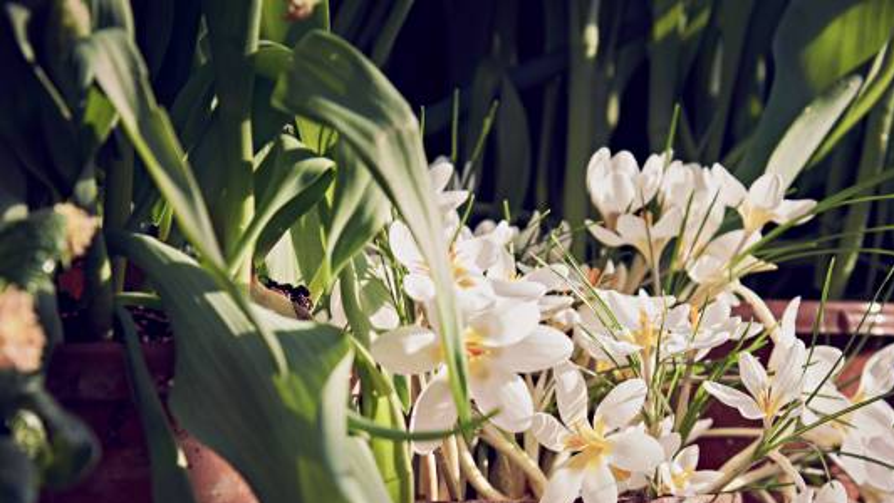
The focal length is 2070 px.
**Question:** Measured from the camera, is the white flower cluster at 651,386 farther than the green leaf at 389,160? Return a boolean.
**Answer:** true

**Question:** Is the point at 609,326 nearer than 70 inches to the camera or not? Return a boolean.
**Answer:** true

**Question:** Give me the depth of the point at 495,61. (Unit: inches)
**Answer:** ~46.2 inches

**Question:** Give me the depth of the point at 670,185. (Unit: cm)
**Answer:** ~100.9 centimetres

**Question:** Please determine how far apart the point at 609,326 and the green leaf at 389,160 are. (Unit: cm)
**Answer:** ~22.3 centimetres

